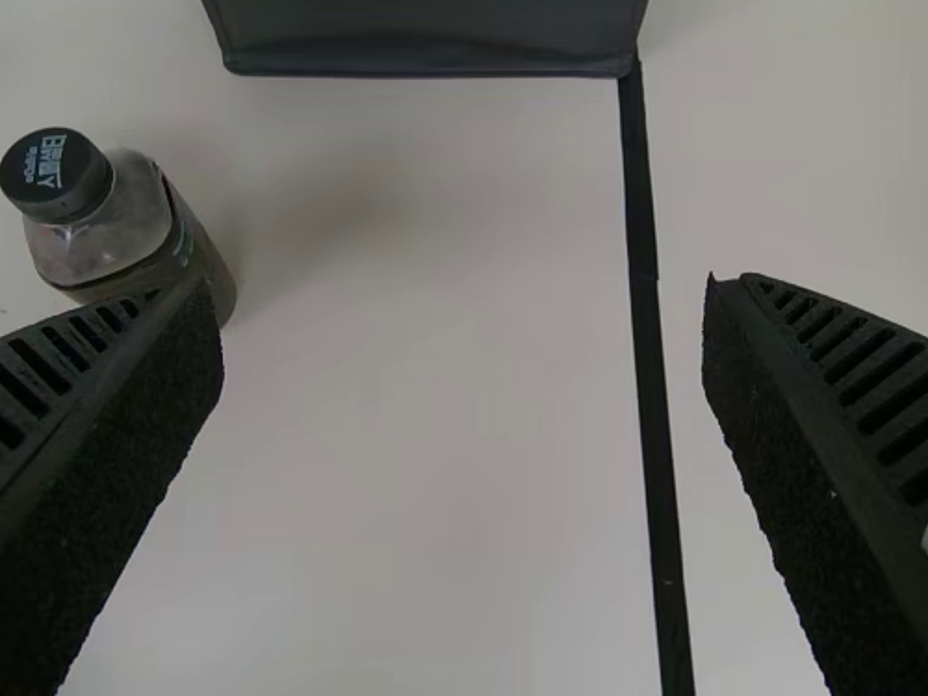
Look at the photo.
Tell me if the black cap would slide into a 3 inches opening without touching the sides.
Yep
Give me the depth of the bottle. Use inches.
Approximately 13 inches
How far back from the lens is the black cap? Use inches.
Approximately 12 inches
